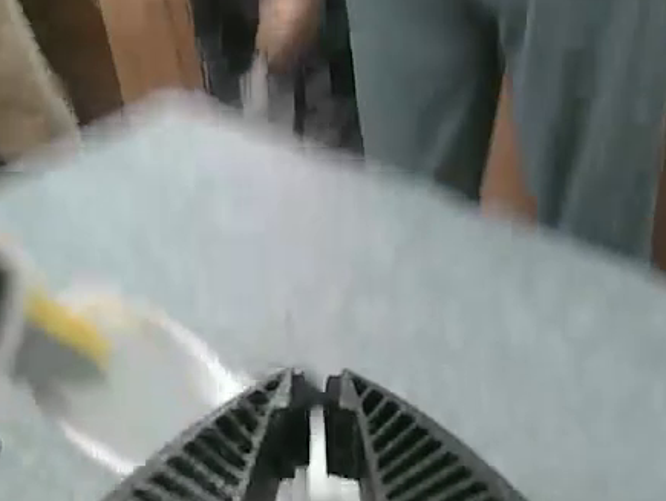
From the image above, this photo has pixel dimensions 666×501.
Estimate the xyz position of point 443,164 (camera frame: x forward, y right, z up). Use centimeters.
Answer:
(87.1, 13.9, 10.8)

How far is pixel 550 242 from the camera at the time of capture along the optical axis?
1.946ft

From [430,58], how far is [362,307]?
372 mm

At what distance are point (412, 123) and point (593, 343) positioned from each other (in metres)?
0.421

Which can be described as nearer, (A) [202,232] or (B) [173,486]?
(B) [173,486]

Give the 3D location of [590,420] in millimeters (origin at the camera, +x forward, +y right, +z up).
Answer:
(442, 166, -109)

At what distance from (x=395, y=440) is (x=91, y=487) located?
14.42 inches

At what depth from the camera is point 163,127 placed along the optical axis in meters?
0.802

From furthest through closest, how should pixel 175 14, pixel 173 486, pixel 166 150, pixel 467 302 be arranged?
1. pixel 175 14
2. pixel 166 150
3. pixel 467 302
4. pixel 173 486

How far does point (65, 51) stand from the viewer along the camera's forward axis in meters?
1.913

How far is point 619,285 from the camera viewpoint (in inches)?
21.47

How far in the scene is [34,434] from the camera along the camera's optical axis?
456 mm

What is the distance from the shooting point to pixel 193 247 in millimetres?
612

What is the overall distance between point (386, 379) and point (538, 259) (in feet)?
0.609

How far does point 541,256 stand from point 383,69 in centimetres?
34.0

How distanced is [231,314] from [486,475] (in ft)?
1.485

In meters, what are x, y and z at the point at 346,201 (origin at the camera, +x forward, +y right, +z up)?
(0.658, 0.013, 0.046)

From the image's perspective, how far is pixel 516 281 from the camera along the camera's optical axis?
21.90 inches

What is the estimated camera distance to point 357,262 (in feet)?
1.915

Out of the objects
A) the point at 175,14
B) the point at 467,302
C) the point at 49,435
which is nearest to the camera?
the point at 49,435

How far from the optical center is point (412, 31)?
771mm

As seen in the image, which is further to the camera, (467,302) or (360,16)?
(360,16)

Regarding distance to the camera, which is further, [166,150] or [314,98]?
[314,98]
